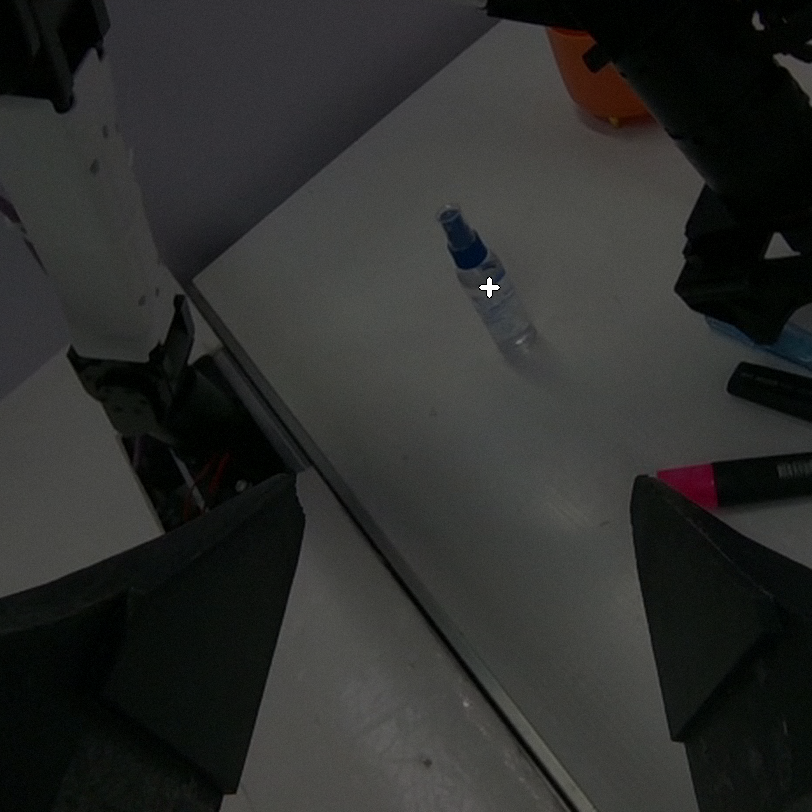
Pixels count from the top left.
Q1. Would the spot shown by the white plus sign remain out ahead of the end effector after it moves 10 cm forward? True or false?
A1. true

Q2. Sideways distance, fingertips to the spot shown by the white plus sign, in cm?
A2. 0.4 to the right

